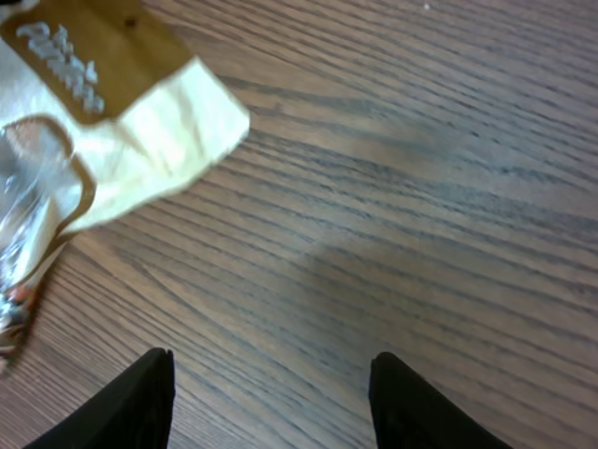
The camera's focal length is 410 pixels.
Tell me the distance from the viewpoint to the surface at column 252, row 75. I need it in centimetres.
roughly 19.1 cm
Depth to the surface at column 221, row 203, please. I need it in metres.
roughly 0.198 m
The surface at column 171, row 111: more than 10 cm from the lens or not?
yes
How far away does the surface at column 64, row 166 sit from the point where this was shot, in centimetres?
roughly 19.0 cm
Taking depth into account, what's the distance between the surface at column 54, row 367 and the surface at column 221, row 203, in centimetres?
roughly 14.2 cm
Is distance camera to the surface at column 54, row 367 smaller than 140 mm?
no
